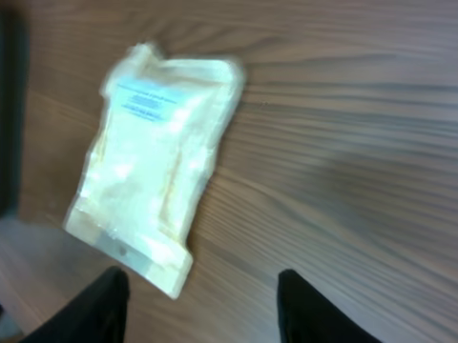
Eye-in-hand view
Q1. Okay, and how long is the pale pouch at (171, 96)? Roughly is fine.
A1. approximately 22 cm

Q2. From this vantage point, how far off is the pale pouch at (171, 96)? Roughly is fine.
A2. approximately 26 cm

